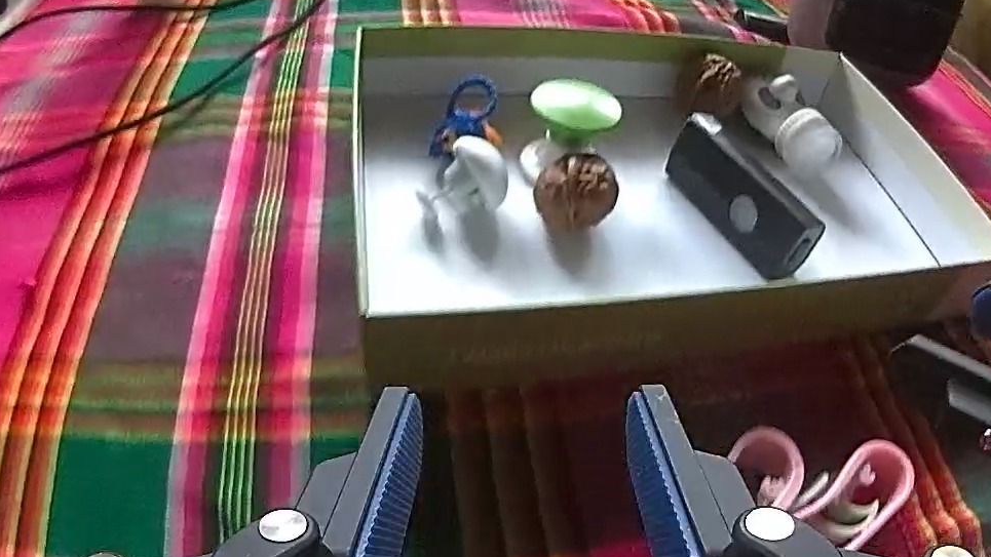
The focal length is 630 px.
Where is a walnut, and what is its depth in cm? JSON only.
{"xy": [576, 191], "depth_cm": 20.2}
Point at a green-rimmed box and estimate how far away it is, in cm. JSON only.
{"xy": [884, 246], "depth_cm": 23.9}
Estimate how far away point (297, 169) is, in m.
0.23
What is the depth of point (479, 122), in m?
0.23
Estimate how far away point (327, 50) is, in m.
0.28
